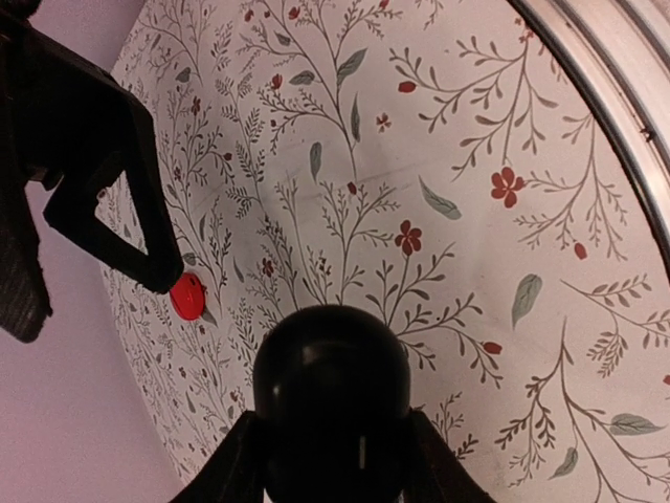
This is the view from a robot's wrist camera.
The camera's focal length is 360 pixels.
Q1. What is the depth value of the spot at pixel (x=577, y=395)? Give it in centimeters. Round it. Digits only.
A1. 15

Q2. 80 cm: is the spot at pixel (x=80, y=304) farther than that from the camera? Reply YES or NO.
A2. NO

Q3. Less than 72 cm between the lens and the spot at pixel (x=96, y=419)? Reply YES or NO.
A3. YES

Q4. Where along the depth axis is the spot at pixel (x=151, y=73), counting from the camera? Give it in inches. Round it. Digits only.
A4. 15

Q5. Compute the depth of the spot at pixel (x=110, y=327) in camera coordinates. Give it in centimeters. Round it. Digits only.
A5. 58

